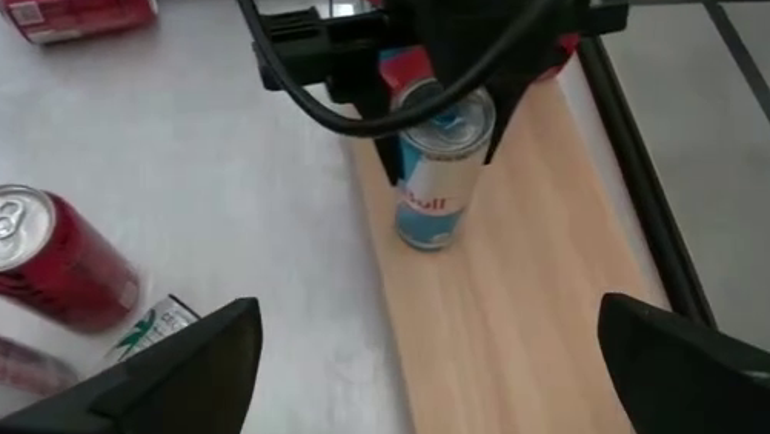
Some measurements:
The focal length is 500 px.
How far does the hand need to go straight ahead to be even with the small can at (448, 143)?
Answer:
16.7 centimetres
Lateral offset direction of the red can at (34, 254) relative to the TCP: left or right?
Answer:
left
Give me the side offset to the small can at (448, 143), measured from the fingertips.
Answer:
right: 2.4 centimetres
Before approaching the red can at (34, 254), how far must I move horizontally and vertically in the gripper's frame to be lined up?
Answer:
left: 19.8 centimetres, then down: 4.3 centimetres
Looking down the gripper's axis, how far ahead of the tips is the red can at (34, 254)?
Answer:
15.1 centimetres
